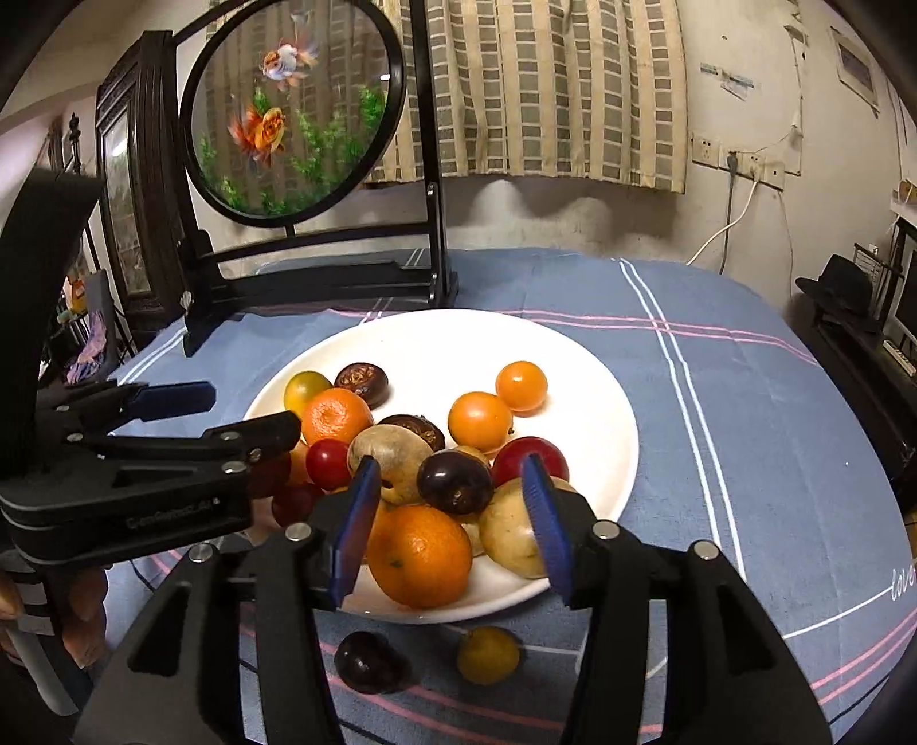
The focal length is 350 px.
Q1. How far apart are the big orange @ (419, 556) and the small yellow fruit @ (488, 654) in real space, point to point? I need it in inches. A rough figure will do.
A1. It's about 2 inches.

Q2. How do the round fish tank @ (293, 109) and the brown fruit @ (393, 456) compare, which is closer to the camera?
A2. The brown fruit is nearer.

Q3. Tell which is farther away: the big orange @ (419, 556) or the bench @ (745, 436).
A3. The bench, it's more distant.

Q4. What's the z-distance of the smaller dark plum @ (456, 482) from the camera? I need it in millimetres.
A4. It's roughly 136 millimetres from the lens.

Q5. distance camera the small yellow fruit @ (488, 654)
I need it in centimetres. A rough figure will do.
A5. Approximately 11 centimetres.

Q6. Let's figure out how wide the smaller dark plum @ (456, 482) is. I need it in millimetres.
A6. The smaller dark plum @ (456, 482): about 32 millimetres.

